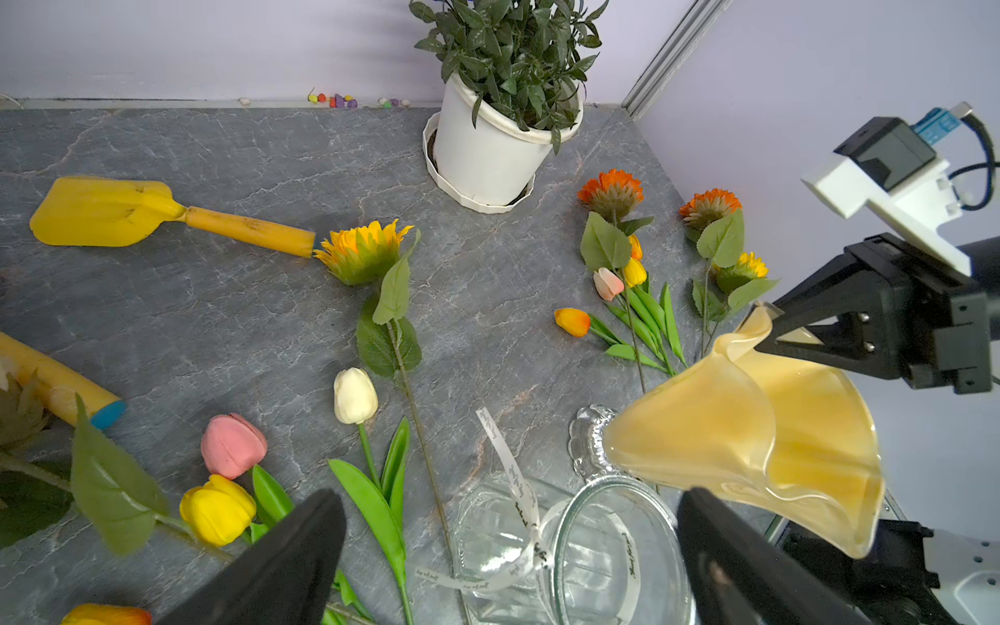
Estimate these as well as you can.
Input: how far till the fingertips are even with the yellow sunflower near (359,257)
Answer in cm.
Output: 24.9
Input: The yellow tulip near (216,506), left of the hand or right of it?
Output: left
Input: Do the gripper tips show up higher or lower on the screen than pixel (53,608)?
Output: higher
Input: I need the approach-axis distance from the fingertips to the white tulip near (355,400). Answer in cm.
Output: 17.1
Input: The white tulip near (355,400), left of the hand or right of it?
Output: left
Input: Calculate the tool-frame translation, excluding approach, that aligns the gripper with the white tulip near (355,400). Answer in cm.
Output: left: 12.6 and down: 11.2
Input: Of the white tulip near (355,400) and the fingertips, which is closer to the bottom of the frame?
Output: the fingertips
